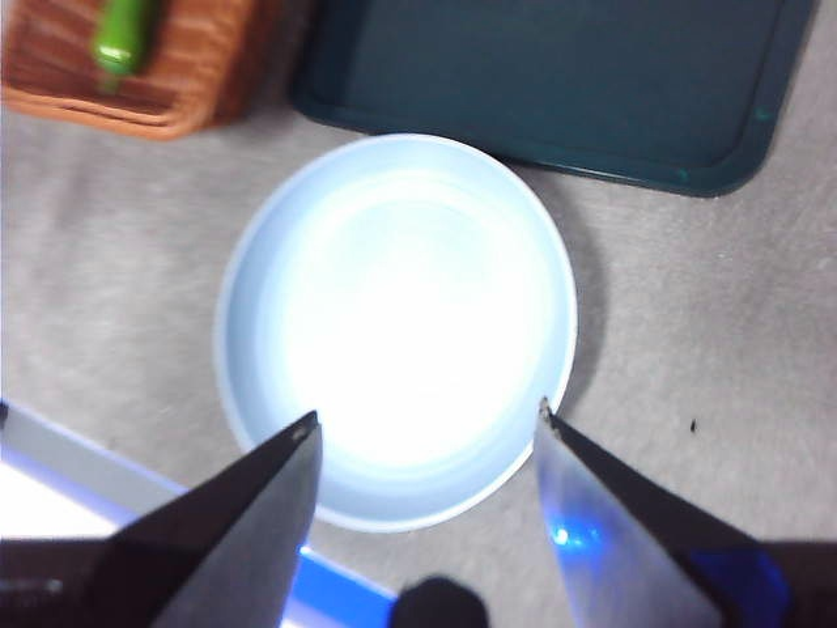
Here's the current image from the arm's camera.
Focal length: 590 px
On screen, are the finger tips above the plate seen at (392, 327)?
No.
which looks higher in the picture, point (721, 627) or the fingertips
The fingertips.
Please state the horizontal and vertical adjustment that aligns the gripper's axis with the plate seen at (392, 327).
20 mm left; 53 mm down.
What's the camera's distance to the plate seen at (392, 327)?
323 mm.
